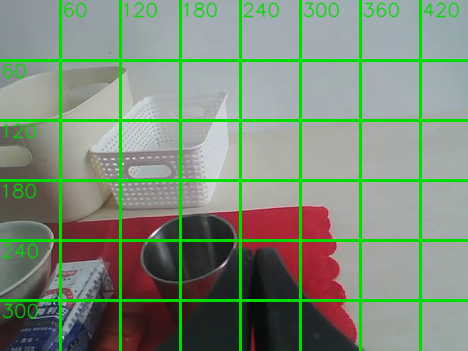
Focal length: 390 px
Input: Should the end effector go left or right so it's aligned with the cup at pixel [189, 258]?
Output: Left
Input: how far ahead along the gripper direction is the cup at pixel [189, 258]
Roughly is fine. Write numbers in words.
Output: Twenty-one centimetres
